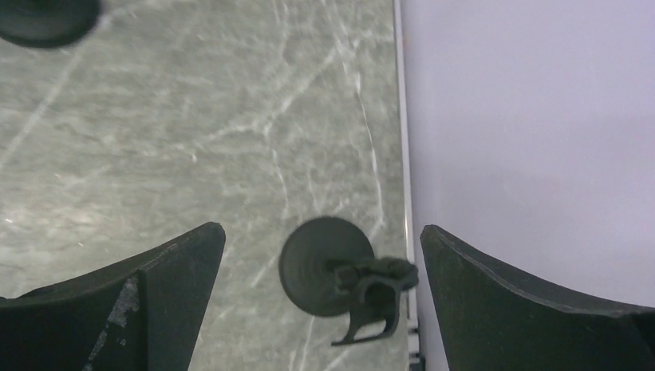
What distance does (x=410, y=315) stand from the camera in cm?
43.8

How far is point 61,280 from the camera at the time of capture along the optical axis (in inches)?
13.17

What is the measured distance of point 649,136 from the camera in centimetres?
22.8

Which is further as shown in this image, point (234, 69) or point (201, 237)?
point (234, 69)

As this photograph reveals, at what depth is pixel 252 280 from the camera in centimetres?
38.4

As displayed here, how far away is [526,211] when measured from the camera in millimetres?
317

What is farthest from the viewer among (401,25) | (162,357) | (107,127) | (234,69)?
(401,25)

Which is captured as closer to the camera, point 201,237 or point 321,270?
point 201,237

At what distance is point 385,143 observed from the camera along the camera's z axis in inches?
18.42

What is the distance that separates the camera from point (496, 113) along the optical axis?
0.357 meters

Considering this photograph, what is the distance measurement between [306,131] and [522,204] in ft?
0.836

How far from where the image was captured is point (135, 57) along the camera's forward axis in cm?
39.4

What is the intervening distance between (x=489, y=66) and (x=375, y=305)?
0.948ft

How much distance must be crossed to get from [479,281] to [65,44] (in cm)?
46.5

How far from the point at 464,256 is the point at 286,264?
0.309 metres

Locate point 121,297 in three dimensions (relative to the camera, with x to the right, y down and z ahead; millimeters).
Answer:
(-47, 25, 79)

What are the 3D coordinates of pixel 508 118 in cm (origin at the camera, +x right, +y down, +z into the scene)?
(18.2, -6.7, 34.3)

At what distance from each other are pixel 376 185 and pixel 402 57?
0.663ft

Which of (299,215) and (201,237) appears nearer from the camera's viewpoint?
(201,237)

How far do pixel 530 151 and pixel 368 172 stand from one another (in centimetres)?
19.1

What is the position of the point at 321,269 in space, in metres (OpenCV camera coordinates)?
(-0.007, 0.095, 0.395)

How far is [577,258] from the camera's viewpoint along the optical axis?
27.0 cm

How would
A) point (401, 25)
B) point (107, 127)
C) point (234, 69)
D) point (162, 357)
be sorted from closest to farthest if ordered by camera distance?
1. point (162, 357)
2. point (107, 127)
3. point (234, 69)
4. point (401, 25)
